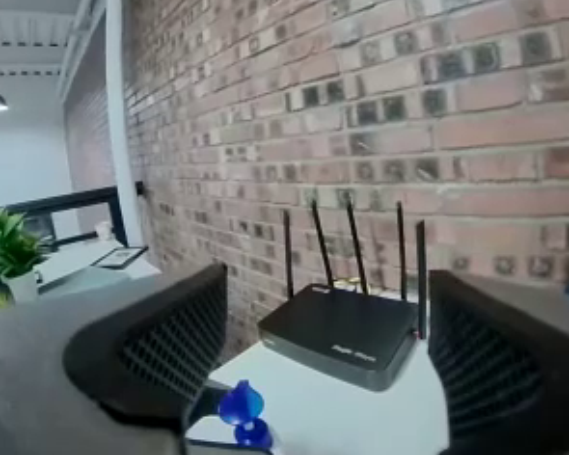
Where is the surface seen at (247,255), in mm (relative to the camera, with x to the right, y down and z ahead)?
(-120, 93, 1010)

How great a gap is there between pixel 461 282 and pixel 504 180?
0.45m

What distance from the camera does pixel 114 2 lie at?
112.0 cm

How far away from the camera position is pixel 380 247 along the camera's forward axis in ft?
2.04

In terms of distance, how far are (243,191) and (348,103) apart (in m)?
0.47

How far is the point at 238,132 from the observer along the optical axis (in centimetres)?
85.2

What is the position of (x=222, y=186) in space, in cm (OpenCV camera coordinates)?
(-21.1, -13.4, 99.7)

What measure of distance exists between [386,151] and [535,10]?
14.34 inches

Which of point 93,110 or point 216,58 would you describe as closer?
point 216,58

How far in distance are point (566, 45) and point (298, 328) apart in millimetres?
625

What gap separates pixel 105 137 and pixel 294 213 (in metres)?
2.20

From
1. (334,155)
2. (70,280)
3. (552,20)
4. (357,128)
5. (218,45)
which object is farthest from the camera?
(70,280)

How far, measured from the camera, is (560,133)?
1.017 ft

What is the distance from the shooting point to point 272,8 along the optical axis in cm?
60.8

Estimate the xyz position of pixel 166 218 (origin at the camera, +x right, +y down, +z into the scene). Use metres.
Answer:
(-0.588, -0.024, 1.477)

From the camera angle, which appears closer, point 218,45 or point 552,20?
point 552,20

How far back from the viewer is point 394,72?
0.46m

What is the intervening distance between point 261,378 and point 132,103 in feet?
5.37

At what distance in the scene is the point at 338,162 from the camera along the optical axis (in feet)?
2.05

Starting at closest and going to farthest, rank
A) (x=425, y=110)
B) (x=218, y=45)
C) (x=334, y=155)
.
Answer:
1. (x=425, y=110)
2. (x=334, y=155)
3. (x=218, y=45)

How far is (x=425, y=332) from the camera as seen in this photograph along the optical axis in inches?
17.73

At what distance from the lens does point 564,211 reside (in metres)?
0.35

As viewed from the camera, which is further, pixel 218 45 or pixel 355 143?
pixel 218 45
